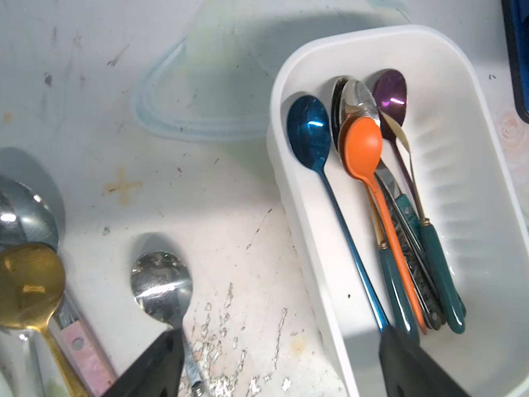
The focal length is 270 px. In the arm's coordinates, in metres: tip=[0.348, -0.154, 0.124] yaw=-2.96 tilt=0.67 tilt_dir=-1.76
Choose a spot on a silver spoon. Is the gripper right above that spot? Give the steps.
Silver spoon: pixel (162, 282)
Where the gripper would land: (241, 271)
Error right in the image ≈ -0.052 m
Error up in the image ≈ 0.000 m
Image right, in the arm's axes = (cos(yaw), sin(yaw)) = (cos(-2.96), sin(-2.96)) = (-0.984, -0.181)
Image up, in the arm's axes = (-sin(yaw), cos(yaw)) = (0.181, -0.984)
Move = error right * image right + error up * image up = -0.052 * (-0.984, -0.181) + 0.000 * (0.181, -0.984) = (0.051, 0.009) m
New position = tip + move = (0.348, -0.154) + (0.051, 0.009) = (0.399, -0.145) m
Length of the move = sqrt(0.051^2 + 0.009^2) = 0.052 m
Lined up (within 0.02 m)? 0.052 >= 0.02, so no
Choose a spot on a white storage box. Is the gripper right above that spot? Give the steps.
White storage box: pixel (488, 156)
Where the gripper would land: (241, 271)
Error right in the image ≈ 0.174 m
Error up in the image ≈ 0.080 m
Image right, in the arm's axes = (cos(yaw), sin(yaw)) = (cos(-2.96), sin(-2.96)) = (-0.984, -0.181)
Image up, in the arm's axes = (-sin(yaw), cos(yaw)) = (0.181, -0.984)
Move = error right * image right + error up * image up = 0.174 * (-0.984, -0.181) + 0.080 * (0.181, -0.984) = (-0.157, -0.110) m
New position = tip + move = (0.348, -0.154) + (-0.157, -0.110) = (0.191, -0.264) m
Length of the move = sqrt((-0.157)^2 + (-0.110)^2) = 0.192 m
Lined up (within 0.02 m)? 0.192 >= 0.02, so no
